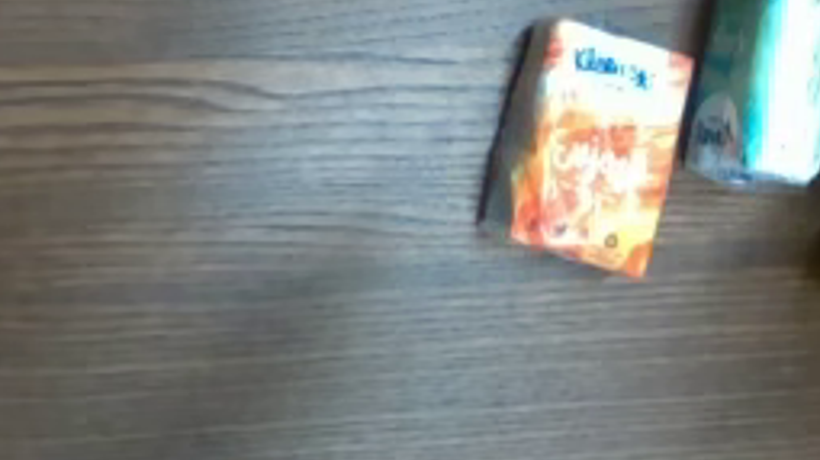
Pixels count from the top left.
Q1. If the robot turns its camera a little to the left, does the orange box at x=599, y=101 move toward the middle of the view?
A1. no

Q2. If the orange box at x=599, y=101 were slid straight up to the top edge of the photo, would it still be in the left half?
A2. no

